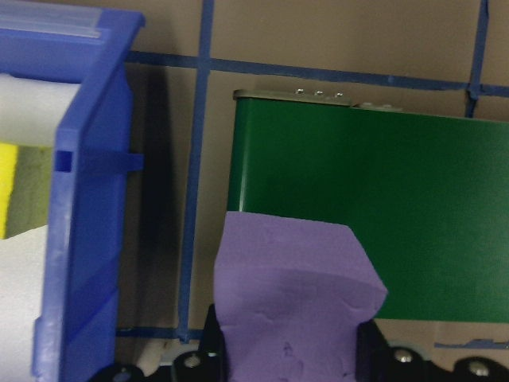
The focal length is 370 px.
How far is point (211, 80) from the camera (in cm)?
31.6
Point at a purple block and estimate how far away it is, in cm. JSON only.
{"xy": [297, 282], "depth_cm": 12.2}
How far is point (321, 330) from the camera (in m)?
0.12
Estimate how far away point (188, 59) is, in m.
0.31
